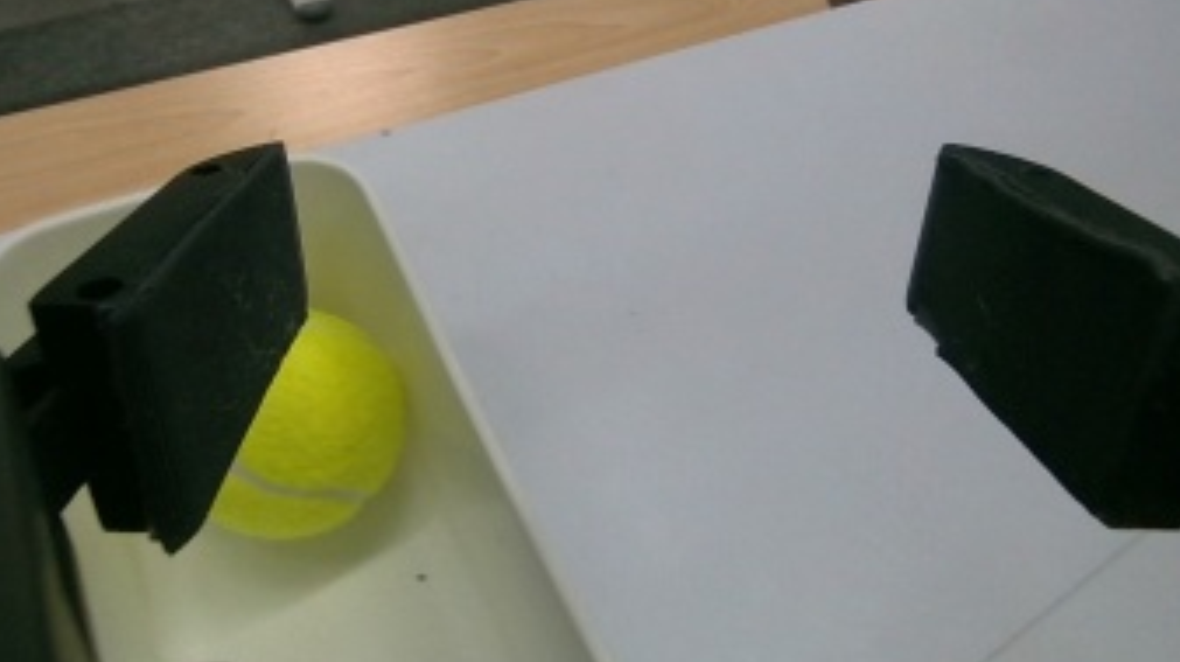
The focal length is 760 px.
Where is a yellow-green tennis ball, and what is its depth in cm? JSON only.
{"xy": [327, 436], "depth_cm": 20.0}
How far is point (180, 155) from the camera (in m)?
0.36
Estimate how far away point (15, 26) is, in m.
1.36
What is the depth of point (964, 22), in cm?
47.8
